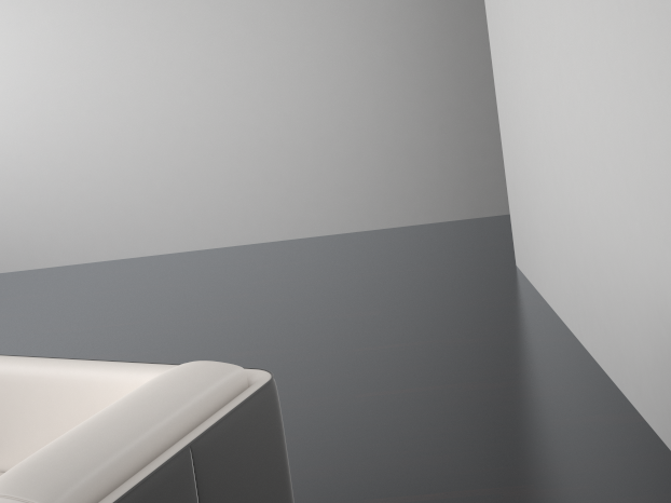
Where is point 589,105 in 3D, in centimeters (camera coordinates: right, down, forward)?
(87, -50, 330)

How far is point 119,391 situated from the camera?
2.24 meters

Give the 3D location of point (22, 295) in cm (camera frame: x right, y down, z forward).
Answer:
(-200, 28, 605)

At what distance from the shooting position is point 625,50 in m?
2.80

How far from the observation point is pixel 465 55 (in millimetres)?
6498

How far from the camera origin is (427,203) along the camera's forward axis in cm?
672

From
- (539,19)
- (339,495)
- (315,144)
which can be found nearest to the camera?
(339,495)

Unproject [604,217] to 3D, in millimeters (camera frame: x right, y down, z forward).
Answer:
(917, -123, 3355)

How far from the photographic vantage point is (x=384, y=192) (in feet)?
22.0

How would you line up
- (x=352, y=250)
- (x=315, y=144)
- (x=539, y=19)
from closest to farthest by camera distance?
(x=539, y=19) → (x=352, y=250) → (x=315, y=144)

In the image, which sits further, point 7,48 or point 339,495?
point 7,48

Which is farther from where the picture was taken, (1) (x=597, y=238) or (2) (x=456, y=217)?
(2) (x=456, y=217)

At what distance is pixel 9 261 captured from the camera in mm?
6798

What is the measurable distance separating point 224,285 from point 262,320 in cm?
86

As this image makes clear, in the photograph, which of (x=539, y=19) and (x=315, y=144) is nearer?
(x=539, y=19)

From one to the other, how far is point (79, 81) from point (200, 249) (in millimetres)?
1472

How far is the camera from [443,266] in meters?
5.54

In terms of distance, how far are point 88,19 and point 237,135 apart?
133cm

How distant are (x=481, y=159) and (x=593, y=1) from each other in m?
3.63

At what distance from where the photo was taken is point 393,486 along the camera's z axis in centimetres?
302

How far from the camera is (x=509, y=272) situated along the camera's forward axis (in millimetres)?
5242

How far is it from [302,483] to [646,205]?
134 cm

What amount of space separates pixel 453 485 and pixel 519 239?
236 cm
